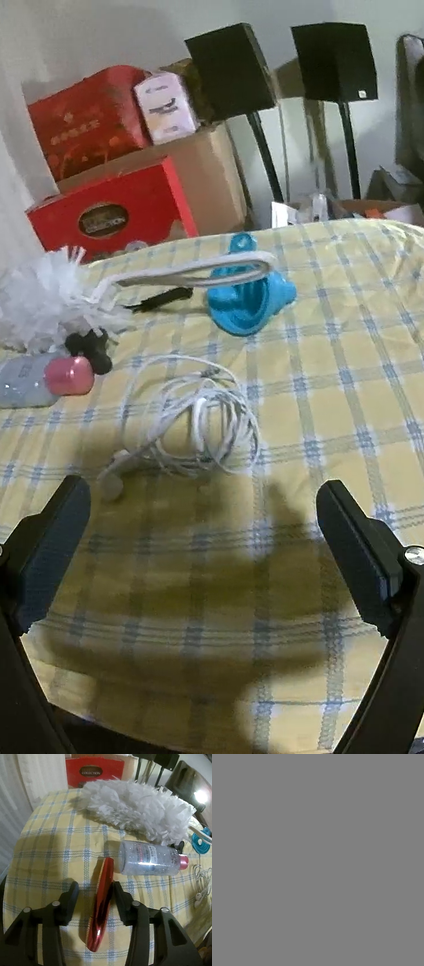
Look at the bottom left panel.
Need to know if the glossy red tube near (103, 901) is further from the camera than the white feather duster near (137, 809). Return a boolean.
False
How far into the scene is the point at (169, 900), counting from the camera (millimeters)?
126
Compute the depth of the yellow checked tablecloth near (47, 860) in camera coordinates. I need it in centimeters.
12.8
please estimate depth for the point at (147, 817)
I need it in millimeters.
126
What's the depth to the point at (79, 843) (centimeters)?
14.6
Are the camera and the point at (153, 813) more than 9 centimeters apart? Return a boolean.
True
